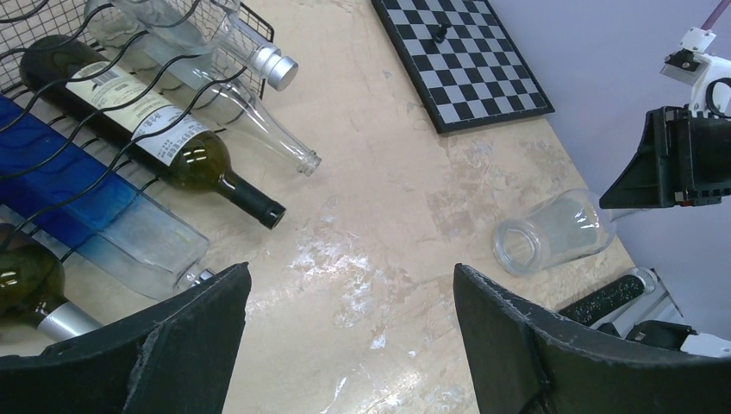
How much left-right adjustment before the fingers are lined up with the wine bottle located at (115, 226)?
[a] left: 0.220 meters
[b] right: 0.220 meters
a
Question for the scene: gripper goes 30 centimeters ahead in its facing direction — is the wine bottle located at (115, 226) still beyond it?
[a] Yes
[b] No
b
